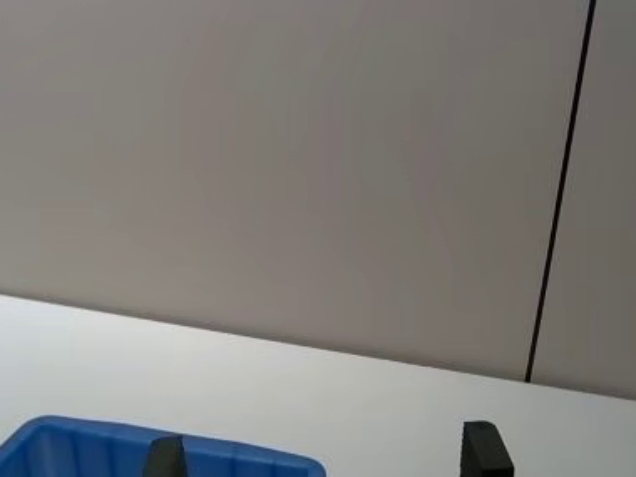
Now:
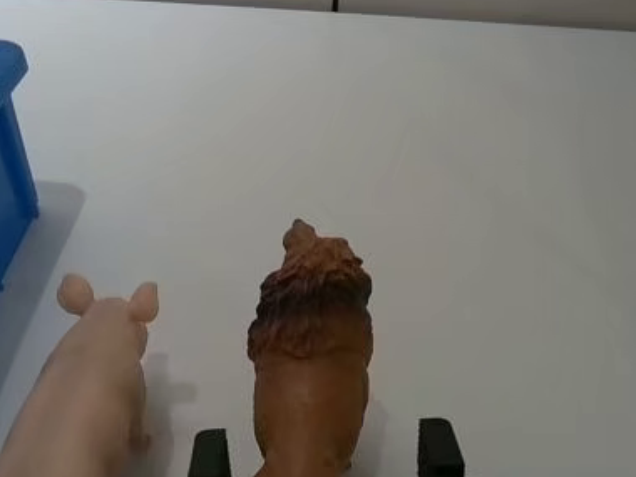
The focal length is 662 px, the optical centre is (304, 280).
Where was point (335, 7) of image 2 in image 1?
[528, 377]
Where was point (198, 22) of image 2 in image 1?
[413, 383]
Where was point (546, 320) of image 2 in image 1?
out of view
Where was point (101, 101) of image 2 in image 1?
[342, 462]
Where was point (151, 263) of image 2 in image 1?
out of view
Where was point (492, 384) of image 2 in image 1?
out of view
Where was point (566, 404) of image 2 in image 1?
out of view
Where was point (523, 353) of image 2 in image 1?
out of view
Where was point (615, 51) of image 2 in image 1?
out of view
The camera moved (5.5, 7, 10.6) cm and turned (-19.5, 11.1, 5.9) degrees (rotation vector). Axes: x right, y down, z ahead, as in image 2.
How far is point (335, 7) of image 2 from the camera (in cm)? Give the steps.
Same point in image 1: (528, 377)
Lens distortion: small
With the camera's turn undone = (528, 377) rotated by (19.5, -11.1, -5.9) degrees = (390, 133)
Shift in y = 133 − 7 = 126 px
Pixels from centre = 133 − 280 = -147 px
Depth = (focal length × move down − pixels from centre × move ahead) ÷ shift = (662 × 7 − (-147) × 10.6) ÷ 126 = (4634 − (-1558.2)) ÷ 126 = 6192.2 ÷ 126 = 49.1 cm
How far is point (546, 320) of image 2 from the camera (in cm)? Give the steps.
Same point in image 1: out of view, so can't triangulate
Estimated depth ≈ 25.6 cm
